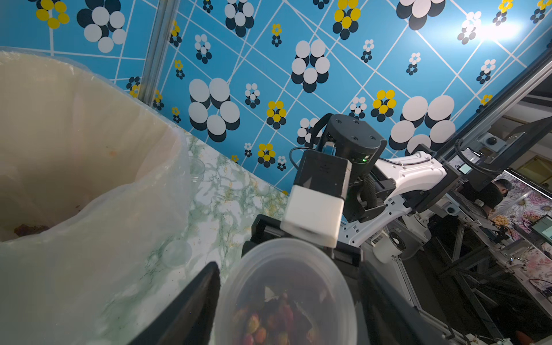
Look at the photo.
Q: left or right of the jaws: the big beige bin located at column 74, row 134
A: left
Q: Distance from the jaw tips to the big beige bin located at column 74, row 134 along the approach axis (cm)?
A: 21.7 cm
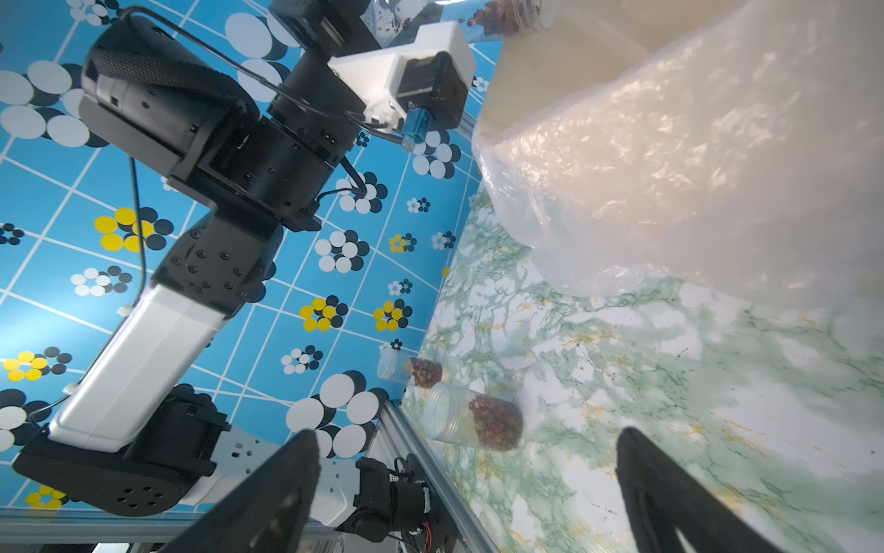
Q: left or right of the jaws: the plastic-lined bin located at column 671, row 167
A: right
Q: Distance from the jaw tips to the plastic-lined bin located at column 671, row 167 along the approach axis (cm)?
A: 4.9 cm
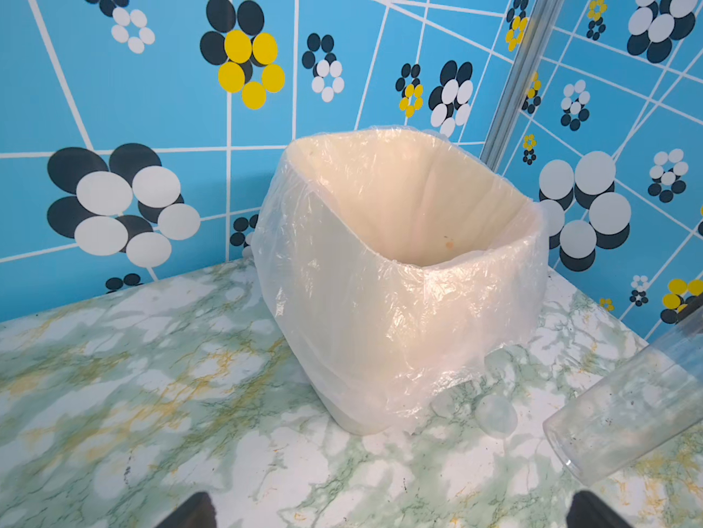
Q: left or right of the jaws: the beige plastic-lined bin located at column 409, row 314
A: right
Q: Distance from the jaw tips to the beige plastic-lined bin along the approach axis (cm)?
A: 16.0 cm
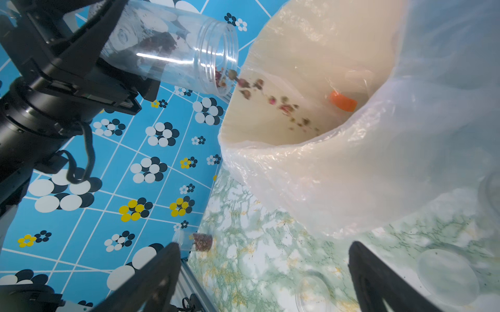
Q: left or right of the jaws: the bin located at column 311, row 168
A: right
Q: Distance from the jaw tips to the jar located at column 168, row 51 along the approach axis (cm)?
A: 12.9 cm
